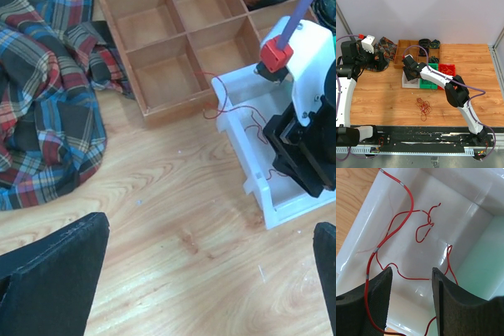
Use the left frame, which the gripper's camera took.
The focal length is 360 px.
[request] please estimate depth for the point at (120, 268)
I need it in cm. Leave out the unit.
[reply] 43.9
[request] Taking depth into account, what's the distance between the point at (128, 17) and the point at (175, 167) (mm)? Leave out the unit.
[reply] 226
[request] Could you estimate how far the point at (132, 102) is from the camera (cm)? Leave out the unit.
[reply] 49.4
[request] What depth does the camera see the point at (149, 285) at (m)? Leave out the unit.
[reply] 0.432
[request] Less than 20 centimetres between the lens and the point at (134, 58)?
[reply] nope
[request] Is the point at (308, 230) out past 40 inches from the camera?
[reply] nope
